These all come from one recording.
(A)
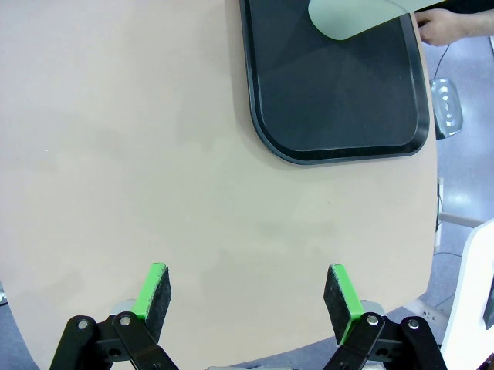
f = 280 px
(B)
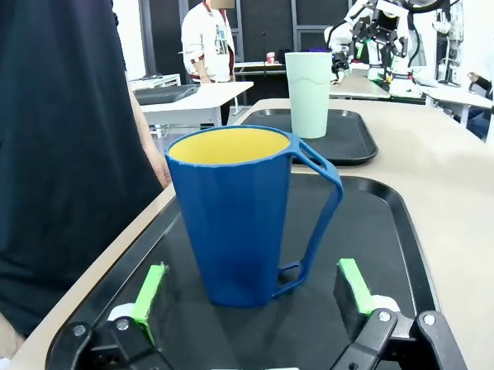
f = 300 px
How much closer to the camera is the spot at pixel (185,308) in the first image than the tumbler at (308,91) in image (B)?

222 millimetres

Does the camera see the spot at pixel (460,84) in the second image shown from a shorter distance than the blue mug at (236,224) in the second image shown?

Nope

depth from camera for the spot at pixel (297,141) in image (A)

293 millimetres

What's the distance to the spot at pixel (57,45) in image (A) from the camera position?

217 millimetres

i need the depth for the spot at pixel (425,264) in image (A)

382 millimetres

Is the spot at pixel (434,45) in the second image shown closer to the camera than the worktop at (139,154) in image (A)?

Nope

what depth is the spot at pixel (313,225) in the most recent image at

291 millimetres

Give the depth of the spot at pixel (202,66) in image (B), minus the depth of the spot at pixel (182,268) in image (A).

1985 millimetres

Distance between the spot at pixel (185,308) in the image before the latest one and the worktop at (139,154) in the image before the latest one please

171 millimetres

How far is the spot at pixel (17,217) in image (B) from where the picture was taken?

257 millimetres

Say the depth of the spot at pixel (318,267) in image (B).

236 millimetres

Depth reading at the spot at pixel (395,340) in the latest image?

84 millimetres

